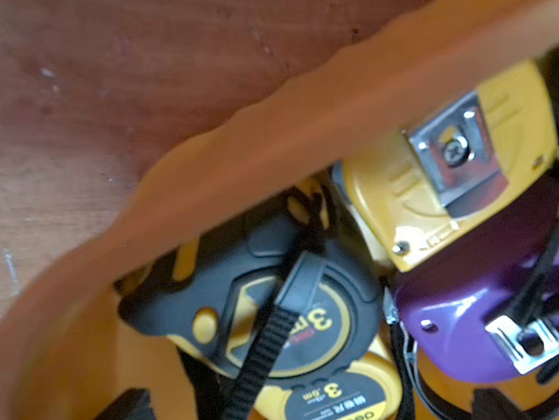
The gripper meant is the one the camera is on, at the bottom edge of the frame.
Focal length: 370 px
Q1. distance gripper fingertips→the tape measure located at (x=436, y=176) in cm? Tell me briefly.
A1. Around 6.9 centimetres, I'd say.

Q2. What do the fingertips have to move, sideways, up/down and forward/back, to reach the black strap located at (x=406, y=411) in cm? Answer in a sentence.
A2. Shift 4.0 centimetres right, 4.2 centimetres down and 2.8 centimetres forward.

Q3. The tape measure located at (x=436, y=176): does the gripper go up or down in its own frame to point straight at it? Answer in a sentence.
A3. In the gripper frame, the vertical direction toward the tape measure located at (x=436, y=176) is up.

